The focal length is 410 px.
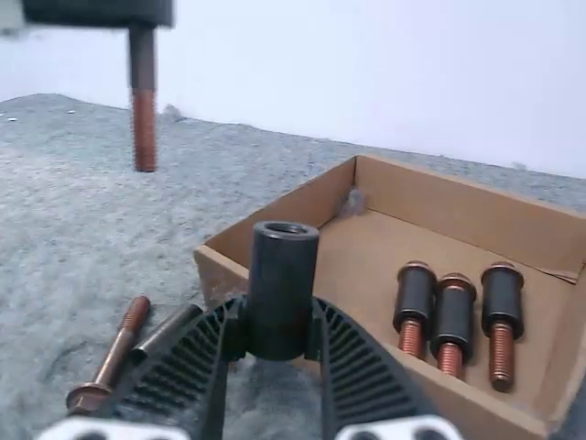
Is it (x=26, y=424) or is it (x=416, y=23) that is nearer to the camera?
(x=26, y=424)

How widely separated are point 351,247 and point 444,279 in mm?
74

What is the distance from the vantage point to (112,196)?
0.36 metres

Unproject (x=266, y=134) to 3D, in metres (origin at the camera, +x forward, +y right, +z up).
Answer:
(0.480, -0.025, 0.096)

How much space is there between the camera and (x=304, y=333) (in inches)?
4.69

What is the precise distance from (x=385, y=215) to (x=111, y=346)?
206mm

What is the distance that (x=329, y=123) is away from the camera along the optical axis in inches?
18.68

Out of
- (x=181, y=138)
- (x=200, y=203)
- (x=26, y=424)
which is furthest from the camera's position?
(x=181, y=138)

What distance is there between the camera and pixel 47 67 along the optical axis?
0.63m

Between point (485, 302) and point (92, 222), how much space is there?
0.906ft

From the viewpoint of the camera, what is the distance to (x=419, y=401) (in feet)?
0.27

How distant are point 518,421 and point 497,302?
3.40 inches

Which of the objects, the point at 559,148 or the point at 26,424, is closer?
the point at 26,424

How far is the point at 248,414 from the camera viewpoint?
0.553 ft

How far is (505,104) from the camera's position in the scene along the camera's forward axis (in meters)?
0.39

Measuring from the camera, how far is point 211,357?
0.10 meters

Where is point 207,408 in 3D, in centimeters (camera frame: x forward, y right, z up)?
(8.2, -1.6, -3.8)
